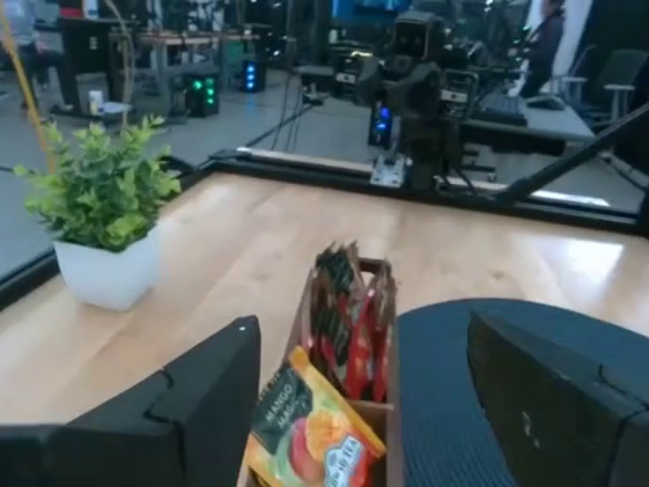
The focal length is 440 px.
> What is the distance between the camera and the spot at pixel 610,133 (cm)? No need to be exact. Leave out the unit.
65
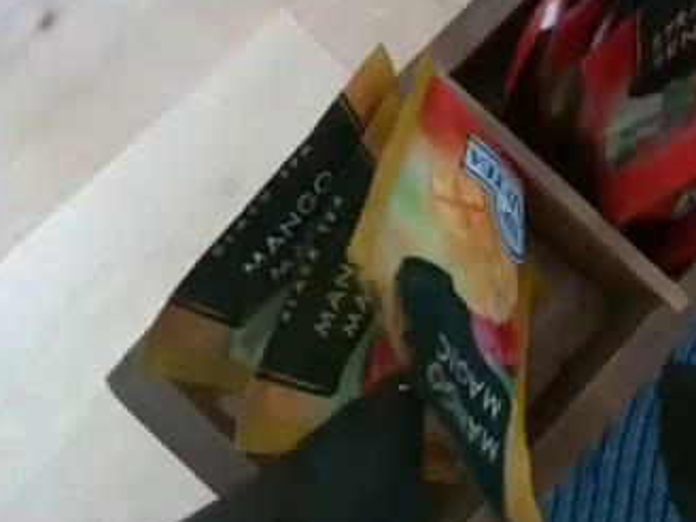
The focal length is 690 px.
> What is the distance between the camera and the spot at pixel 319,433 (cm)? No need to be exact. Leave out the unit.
8
